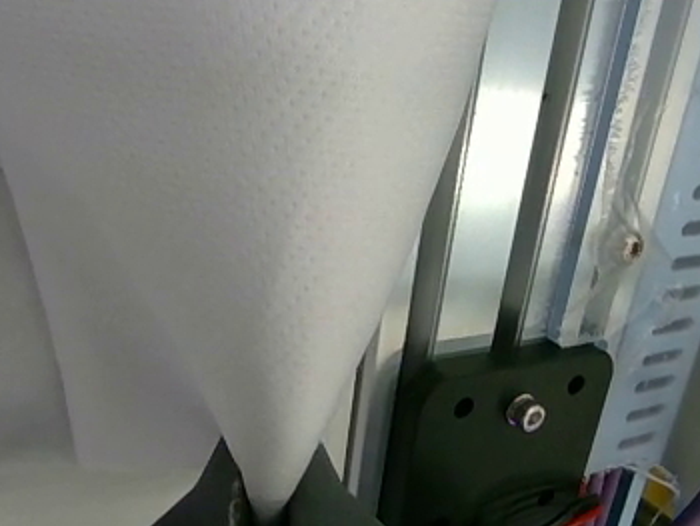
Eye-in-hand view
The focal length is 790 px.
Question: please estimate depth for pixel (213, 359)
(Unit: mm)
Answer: 112 mm from the camera.

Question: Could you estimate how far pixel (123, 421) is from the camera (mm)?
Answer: 165 mm from the camera.

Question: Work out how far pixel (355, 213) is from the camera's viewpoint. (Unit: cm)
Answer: 10.9 cm or so.

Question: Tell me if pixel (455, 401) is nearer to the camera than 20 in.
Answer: Yes.

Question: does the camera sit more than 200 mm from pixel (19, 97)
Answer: No.

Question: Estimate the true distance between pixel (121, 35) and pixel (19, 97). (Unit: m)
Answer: 0.028 m

